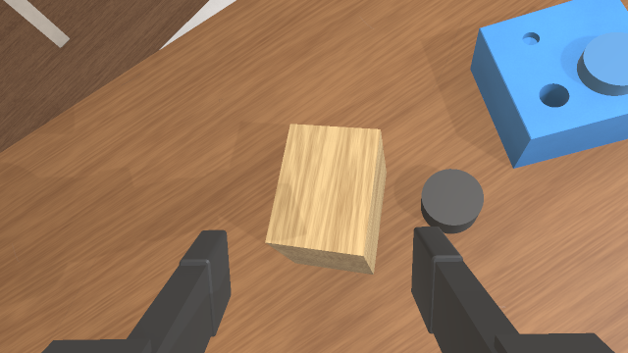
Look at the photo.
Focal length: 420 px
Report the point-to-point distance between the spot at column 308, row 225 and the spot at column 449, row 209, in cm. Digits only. 8.7
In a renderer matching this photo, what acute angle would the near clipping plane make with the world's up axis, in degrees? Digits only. 66
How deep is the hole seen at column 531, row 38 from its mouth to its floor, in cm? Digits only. 0.5
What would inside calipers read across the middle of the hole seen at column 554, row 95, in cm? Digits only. 1.5
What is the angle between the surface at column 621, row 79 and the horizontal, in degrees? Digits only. 1
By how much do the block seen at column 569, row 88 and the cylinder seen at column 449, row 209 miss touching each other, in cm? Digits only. 3.0
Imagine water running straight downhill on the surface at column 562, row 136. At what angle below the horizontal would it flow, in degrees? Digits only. 90
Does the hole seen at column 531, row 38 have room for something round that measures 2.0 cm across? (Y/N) N.
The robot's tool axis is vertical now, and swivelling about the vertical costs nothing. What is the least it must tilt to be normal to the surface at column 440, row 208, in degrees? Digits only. 0
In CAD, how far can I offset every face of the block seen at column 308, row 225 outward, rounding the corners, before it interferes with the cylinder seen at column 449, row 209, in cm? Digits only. 2.4
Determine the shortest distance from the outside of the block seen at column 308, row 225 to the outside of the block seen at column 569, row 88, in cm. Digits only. 7.6
